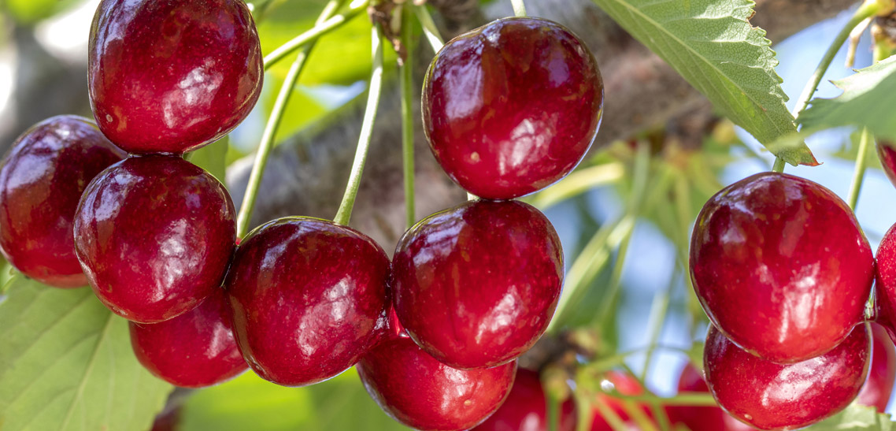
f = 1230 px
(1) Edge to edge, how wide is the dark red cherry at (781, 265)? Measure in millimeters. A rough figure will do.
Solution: Approx. 23 millimeters
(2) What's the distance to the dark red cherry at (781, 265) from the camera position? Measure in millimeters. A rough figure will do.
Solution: Approx. 146 millimeters
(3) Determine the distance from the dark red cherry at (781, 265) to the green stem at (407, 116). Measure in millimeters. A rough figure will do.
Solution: Approx. 61 millimeters
